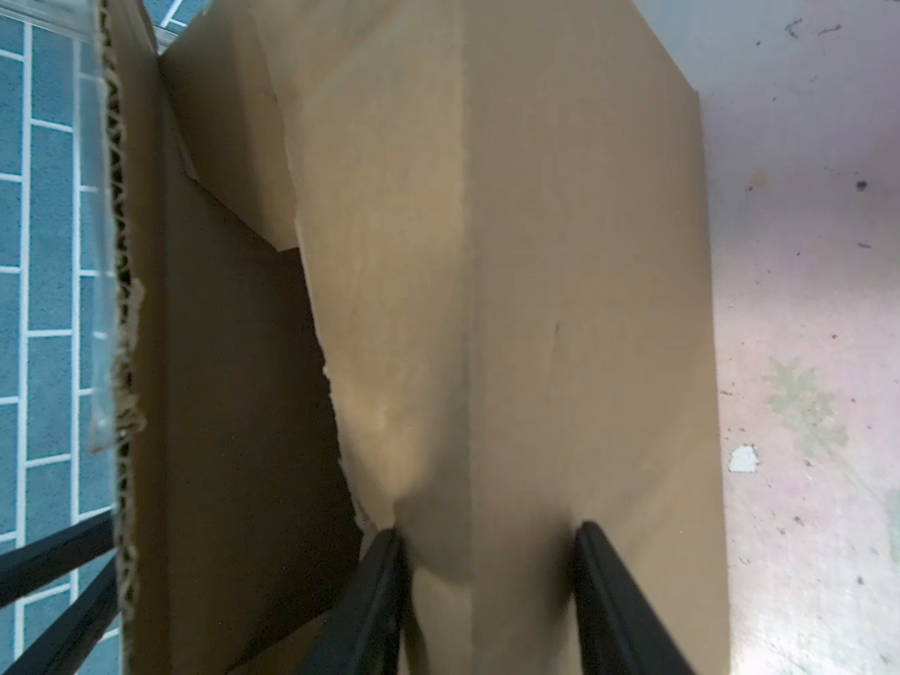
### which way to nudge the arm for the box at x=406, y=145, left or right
Left.

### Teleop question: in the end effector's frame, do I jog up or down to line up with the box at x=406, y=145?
Up.

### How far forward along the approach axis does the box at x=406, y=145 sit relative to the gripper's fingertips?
15 millimetres.

